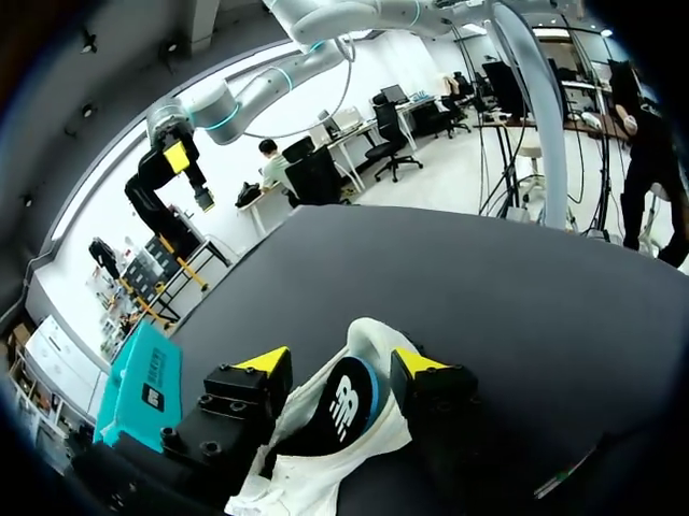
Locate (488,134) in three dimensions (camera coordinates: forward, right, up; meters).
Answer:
(2.464, 2.169, 1.919)

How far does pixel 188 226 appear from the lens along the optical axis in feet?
6.939

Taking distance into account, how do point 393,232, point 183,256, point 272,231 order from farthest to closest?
point 183,256
point 272,231
point 393,232

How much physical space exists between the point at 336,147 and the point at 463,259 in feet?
10.856

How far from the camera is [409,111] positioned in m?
3.544

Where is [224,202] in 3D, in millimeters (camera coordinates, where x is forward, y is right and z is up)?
(2589, -1525, 791)

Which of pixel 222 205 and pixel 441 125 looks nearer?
pixel 222 205

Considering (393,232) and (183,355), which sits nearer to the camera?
(393,232)

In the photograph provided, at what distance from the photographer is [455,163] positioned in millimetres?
2288

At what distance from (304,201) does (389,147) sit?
1.401 meters

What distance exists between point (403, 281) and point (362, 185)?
301.2 cm

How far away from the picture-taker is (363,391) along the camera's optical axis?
0.439 ft

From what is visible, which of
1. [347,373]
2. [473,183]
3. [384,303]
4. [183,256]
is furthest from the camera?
[183,256]

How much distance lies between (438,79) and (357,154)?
2.273m

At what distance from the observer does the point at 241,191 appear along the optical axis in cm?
250.5

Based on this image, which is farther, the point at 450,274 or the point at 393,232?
the point at 393,232

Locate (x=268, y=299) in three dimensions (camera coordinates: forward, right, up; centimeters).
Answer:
(49.2, -16.7, -8.1)

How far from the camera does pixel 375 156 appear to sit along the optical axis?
266.1 centimetres

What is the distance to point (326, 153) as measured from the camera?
195.2 centimetres

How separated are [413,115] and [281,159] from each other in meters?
3.131

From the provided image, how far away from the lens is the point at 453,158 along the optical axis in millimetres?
2428

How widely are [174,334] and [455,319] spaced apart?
902mm

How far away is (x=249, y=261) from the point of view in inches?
30.07
